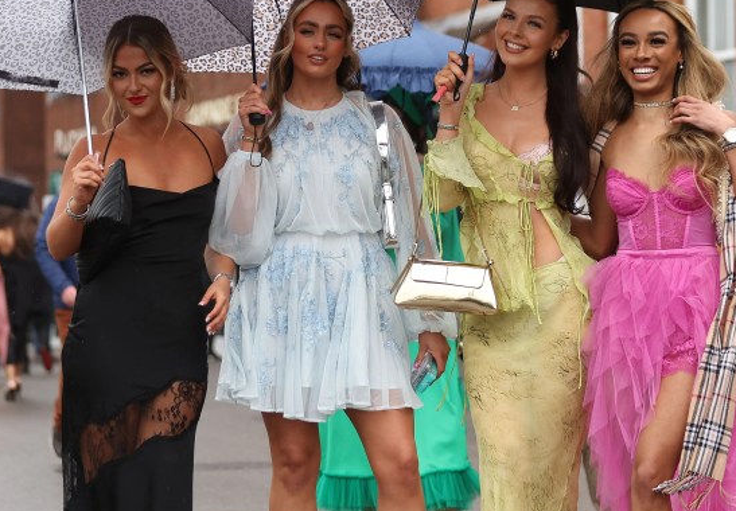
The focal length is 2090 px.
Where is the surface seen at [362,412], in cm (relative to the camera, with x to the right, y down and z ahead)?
(-2, 46, 618)

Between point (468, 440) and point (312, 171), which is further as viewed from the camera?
point (468, 440)

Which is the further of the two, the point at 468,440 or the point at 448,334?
the point at 468,440

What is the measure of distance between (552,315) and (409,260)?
455 millimetres

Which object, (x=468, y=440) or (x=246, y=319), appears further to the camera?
(x=468, y=440)

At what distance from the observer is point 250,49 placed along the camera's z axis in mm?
6932

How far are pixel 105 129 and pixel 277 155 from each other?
0.51 metres

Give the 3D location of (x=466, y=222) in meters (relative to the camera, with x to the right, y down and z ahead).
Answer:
(0.29, -0.10, 6.25)

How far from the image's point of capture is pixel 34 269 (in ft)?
74.7

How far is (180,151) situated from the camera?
20.1ft

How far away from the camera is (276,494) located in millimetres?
6237

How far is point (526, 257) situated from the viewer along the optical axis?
19.9 feet

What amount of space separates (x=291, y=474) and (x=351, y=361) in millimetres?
414

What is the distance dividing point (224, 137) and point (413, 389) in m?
0.95

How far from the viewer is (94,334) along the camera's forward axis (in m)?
5.98

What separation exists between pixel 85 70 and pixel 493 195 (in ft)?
4.30

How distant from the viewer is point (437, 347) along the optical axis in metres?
6.20

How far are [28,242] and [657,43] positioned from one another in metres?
17.3

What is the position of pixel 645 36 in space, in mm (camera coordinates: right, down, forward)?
(799, -630, 6026)

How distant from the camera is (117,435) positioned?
19.6 feet

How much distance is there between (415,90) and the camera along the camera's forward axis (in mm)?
9977
